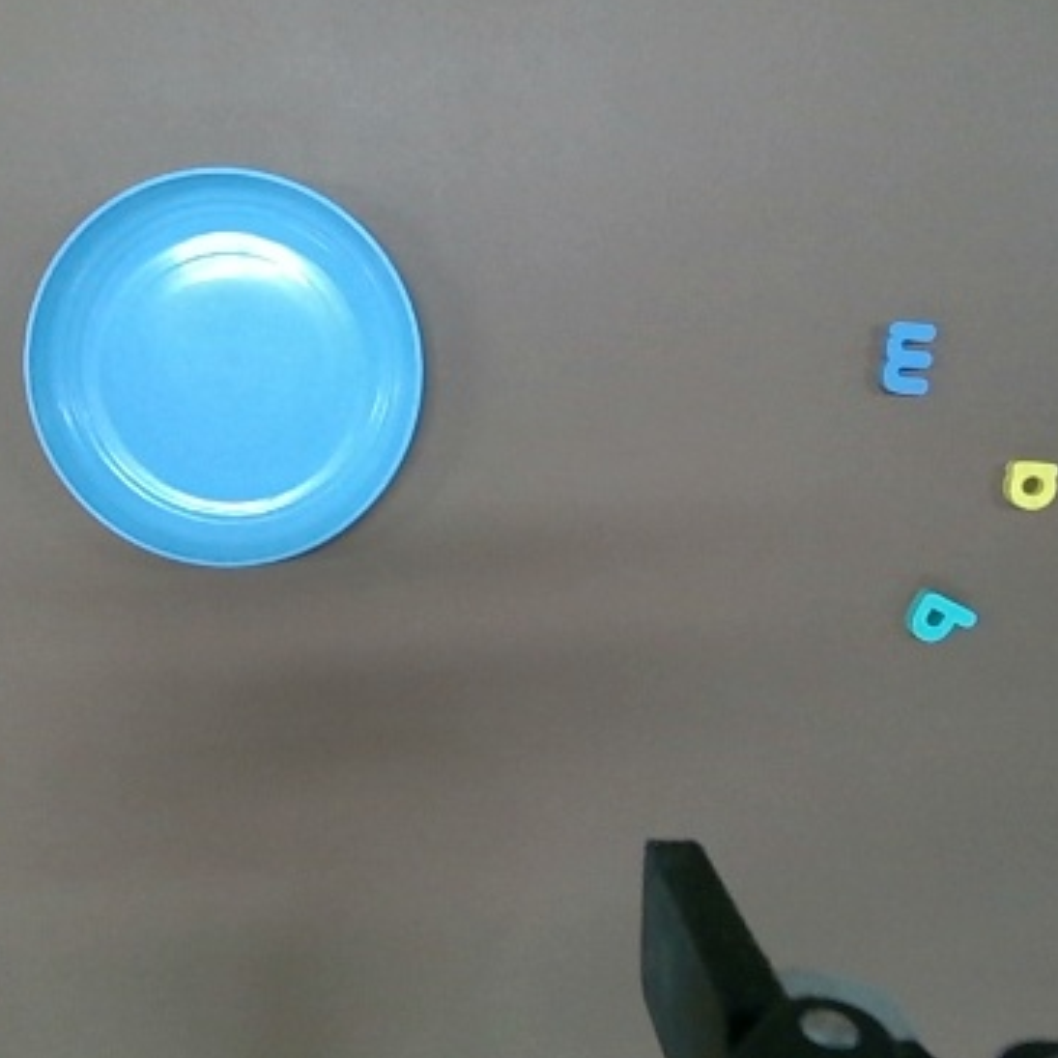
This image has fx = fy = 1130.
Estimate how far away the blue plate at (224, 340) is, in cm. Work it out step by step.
Real size ≈ 19.6 cm
Edge pixels: (224, 169), (224, 563)
Size in pixels = 563 − 169 = 394 px
Depth = focal length × real size ÷ size in pixels = 1130 × 19.6 ÷ 394 = 56.2 cm
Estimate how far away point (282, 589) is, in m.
0.59
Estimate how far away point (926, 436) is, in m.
0.58
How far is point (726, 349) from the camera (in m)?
0.57
